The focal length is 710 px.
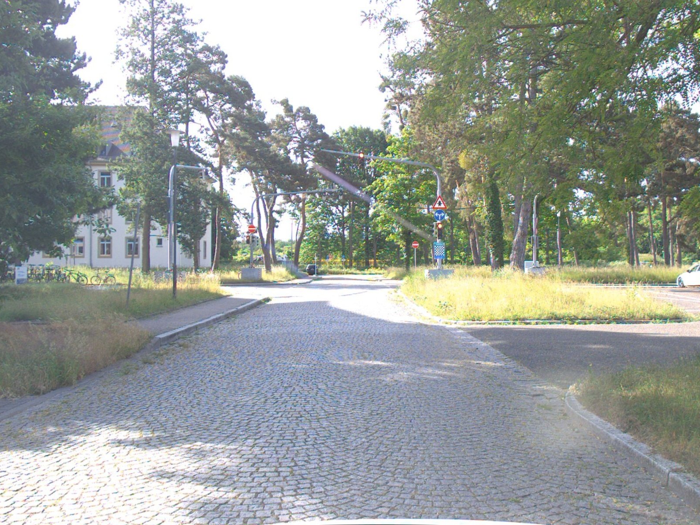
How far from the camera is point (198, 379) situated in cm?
968

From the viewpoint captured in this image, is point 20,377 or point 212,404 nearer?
point 212,404

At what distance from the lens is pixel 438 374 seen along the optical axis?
32.1 feet

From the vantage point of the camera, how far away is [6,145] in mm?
11458

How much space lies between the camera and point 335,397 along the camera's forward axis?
8.02m

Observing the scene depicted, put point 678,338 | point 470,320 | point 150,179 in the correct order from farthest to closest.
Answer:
1. point 150,179
2. point 470,320
3. point 678,338

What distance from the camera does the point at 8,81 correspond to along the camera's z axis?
35.0ft

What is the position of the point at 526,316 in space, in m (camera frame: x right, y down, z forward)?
(4.68, 1.37, 18.63)

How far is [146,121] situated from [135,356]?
41.5 meters

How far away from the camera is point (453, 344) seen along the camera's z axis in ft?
44.6

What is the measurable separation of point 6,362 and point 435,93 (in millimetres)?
6726

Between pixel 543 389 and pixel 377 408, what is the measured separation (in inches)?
107

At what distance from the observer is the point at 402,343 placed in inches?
528

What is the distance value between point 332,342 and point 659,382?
6.95m

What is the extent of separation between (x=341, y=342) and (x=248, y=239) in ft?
140

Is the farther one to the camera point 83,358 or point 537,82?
point 83,358

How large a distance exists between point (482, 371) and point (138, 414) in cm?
505

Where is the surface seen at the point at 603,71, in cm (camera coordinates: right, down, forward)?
(270, -193, 740)

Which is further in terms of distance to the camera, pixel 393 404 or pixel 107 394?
pixel 107 394

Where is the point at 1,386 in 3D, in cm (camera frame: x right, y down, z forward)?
(-435, 148, 901)

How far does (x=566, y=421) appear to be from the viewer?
7.14 m

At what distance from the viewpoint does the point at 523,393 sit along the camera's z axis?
8.60 metres

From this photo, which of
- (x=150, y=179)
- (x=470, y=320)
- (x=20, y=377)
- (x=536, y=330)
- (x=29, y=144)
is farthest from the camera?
(x=150, y=179)
